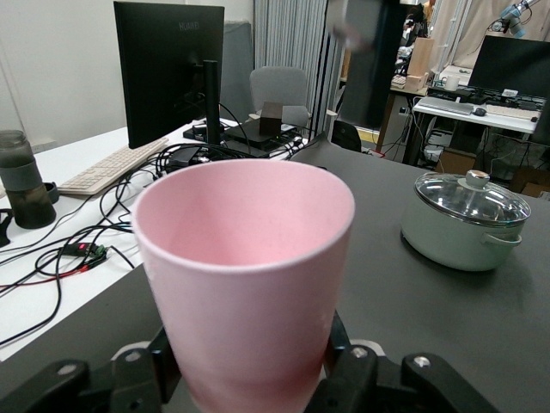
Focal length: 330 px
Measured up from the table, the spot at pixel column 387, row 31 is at 46.6 cm.
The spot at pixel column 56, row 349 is 0.0 cm above the table.
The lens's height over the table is 47.9 cm.
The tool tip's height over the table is 33.8 cm.
